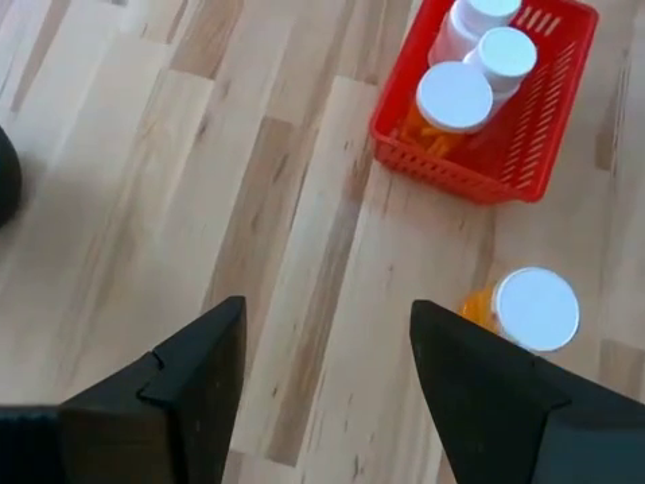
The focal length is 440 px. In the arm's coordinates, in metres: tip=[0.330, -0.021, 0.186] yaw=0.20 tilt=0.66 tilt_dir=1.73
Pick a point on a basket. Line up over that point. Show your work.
Basket: pixel (484, 151)
Spot straight below the gripper: (303, 363)
Error right in the image ≈ 0.136 m
Error up in the image ≈ 0.152 m
Image right, in the arm's axes = (cos(yaw), sin(yaw)) = (cos(0.20), sin(0.20)) = (0.980, 0.199)
Image up, in the arm's axes = (-sin(yaw), cos(yaw)) = (-0.199, 0.980)
Move = error right * image right + error up * image up = 0.136 * (0.980, 0.199) + 0.152 * (-0.199, 0.980) = (0.103, 0.176) m
New position = tip + move = (0.330, -0.021) + (0.103, 0.176) = (0.433, 0.155) m
Distance to move = sqrt(0.103^2 + 0.176^2) = 0.204 m
Lined up already (within 0.02 m)? 0.204 >= 0.02, so no
